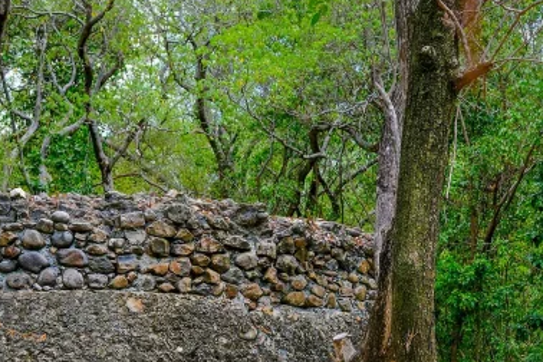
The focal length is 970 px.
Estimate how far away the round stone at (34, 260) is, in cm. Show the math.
Edge pixels: (17, 261), (51, 261)
Actual size ≈ 28.8 cm
Size in the image = 51 - 17 = 34 px
Distance from the camera = focal length * actual size / size in the image = 970 * 28.8 / 34 = 821.6 cm
